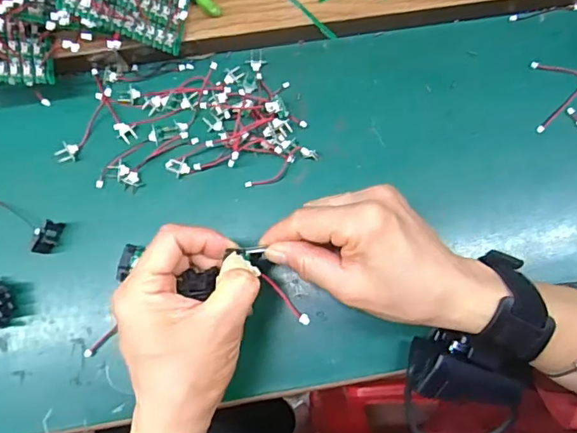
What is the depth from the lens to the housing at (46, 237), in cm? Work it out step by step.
Edge pixels: (50, 219), (42, 254)
Physical size across the line of sight ≈ 2.5 cm
Apparent size = sqrt((50 - 42)^2 + (254 - 219)^2) = 36 px
Focal length ≈ 510 px
Depth = focal length * physical size / apparent size = 510 * 2.5 / 36 = 35.4 cm
